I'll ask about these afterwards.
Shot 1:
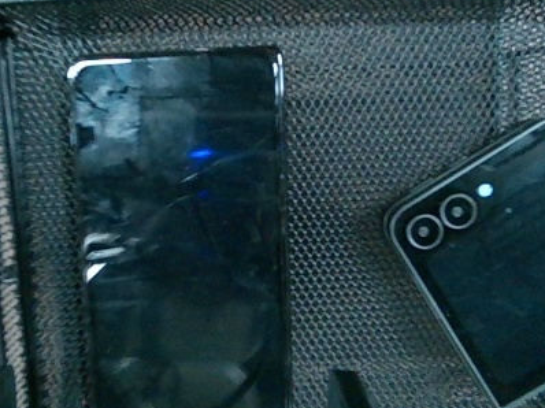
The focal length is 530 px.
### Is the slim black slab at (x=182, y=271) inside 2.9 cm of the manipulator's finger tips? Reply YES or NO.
NO.

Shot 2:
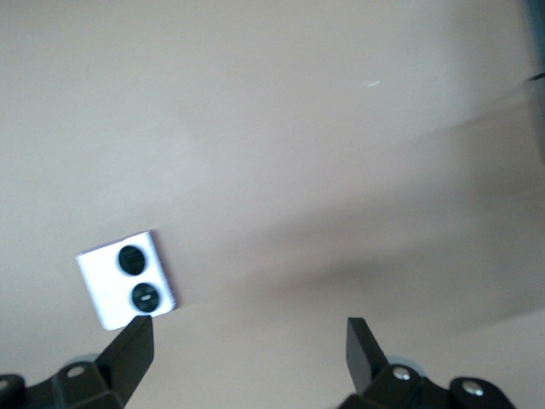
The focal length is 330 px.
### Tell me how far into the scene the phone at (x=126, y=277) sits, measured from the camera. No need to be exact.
Approx. 34 cm.

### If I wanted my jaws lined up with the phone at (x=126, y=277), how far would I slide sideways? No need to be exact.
14 cm to the left.

